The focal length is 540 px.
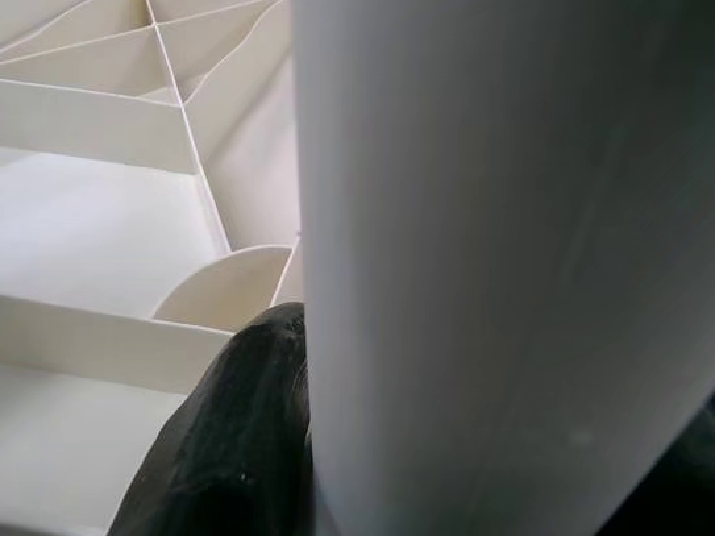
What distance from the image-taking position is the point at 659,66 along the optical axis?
0.121 feet

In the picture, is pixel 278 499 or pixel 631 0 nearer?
pixel 631 0

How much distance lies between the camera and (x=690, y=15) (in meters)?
0.035

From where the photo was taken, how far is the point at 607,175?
41 mm

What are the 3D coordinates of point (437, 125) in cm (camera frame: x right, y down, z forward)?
(0.7, -1.2, 4.3)

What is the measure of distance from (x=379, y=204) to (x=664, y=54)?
0.082 feet

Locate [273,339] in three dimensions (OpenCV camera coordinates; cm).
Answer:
(-1.1, 0.9, 7.0)

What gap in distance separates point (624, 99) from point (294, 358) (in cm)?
4.7

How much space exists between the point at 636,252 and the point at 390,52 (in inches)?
1.04

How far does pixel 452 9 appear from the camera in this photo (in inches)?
1.55

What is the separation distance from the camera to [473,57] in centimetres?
4.0

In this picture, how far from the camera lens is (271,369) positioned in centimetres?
6.5

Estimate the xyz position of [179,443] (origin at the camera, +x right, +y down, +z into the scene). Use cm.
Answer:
(-2.0, 1.9, 5.9)

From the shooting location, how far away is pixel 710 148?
3.9 cm

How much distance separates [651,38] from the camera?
0.036 meters

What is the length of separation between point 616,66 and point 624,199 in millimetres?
10

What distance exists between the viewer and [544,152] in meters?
0.041

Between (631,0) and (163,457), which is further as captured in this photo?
(163,457)
